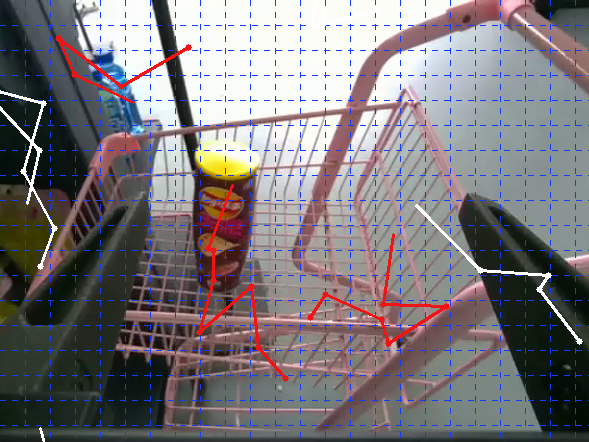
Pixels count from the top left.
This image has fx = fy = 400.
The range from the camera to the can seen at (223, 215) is 40.4 centimetres.
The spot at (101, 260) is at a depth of 8.9 centimetres.
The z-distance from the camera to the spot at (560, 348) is 8.0 centimetres.
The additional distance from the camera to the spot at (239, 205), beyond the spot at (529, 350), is 30.8 centimetres.
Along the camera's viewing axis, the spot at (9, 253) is 52.2 centimetres out.
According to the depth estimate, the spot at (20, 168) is 52.9 centimetres from the camera.
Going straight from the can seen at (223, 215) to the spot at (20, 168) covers 33.6 centimetres.
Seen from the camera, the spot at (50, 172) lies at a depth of 54.0 centimetres.
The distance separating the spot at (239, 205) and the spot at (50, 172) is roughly 32.2 centimetres.
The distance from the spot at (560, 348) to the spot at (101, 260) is 9.7 centimetres.
